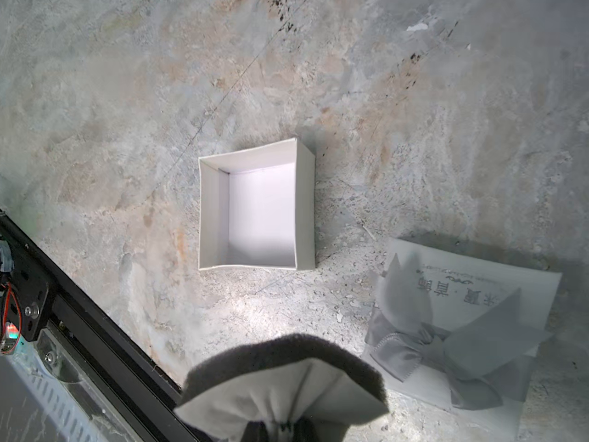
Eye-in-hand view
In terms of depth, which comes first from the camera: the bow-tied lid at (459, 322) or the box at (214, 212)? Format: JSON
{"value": "bow-tied lid"}
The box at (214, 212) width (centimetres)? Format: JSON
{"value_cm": 8.4}
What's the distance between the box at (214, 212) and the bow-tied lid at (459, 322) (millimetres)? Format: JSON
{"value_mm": 168}
